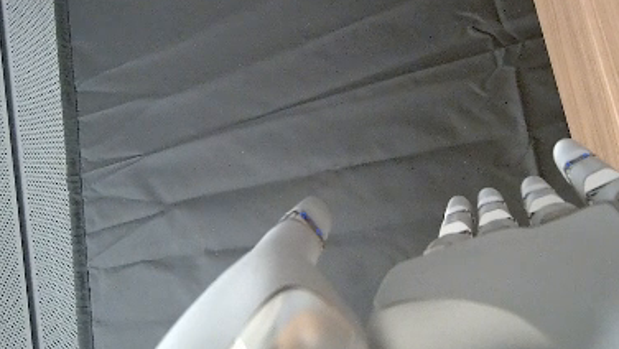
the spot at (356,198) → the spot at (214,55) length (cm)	32.0
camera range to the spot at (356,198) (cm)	51.5
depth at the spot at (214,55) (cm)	62.6
